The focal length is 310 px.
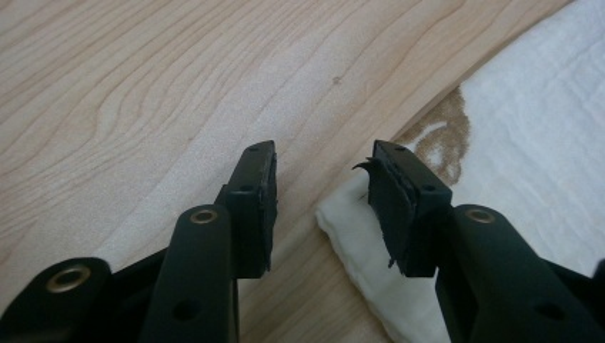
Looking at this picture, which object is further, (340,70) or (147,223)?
(340,70)

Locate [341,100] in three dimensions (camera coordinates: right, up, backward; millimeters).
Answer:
(16, 28, -124)

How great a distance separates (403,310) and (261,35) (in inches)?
4.68

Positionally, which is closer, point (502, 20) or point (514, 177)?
point (514, 177)

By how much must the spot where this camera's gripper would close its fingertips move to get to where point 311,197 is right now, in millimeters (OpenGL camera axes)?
(-7, -8, -1)

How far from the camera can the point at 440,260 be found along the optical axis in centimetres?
7.3

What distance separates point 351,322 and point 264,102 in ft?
0.281

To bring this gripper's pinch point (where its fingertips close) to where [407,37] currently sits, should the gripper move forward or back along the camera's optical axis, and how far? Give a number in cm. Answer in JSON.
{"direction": "forward", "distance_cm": 2.3}

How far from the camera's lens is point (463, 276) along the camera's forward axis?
6.2 centimetres

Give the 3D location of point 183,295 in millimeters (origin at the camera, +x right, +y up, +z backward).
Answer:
(-20, -21, -51)

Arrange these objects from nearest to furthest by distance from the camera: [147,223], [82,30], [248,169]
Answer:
[248,169], [147,223], [82,30]

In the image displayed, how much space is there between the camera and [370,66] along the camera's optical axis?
0.129 meters

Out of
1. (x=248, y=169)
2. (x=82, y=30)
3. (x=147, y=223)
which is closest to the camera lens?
(x=248, y=169)

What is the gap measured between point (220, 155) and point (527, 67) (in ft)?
0.442

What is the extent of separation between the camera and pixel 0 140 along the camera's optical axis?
0.371ft

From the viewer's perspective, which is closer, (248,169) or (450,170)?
(248,169)

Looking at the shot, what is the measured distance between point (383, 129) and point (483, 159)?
4.0cm

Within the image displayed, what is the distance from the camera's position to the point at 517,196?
116 millimetres

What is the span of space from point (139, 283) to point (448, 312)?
6.8cm

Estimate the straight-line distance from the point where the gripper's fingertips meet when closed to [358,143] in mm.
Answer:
19

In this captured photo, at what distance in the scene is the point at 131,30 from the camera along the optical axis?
0.423ft

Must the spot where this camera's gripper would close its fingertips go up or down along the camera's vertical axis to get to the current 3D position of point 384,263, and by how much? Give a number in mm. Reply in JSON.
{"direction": "down", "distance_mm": 29}

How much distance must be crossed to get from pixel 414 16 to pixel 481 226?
10.9 centimetres

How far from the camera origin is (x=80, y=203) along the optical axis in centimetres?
10.8

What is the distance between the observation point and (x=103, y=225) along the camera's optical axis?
0.350ft

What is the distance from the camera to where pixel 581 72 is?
134mm

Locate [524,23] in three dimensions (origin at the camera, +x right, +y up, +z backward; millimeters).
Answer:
(101, 68, -140)
